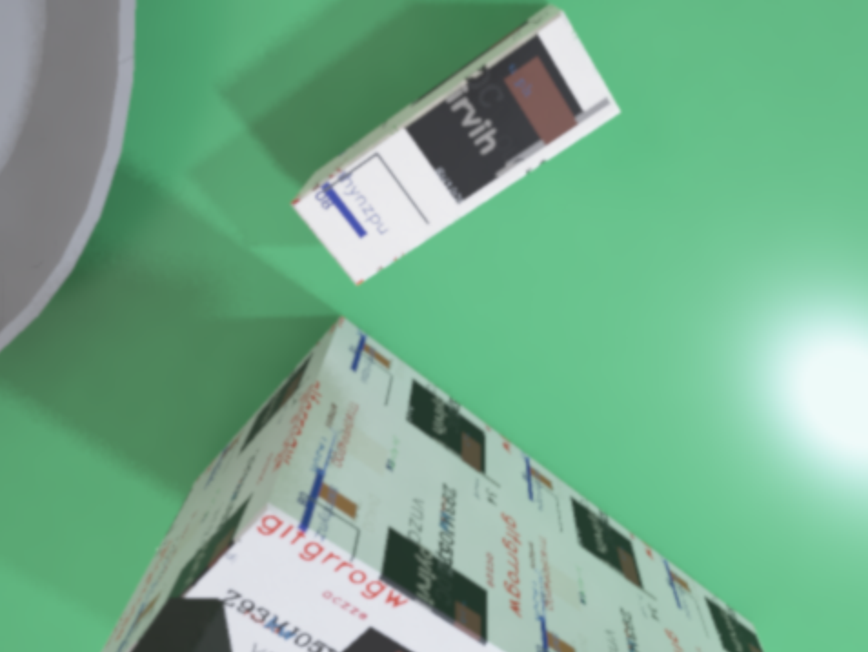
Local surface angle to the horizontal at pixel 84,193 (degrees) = 51
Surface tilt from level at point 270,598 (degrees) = 0
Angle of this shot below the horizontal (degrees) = 64
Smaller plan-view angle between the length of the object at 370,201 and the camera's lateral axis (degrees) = 36
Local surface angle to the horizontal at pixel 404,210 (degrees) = 0
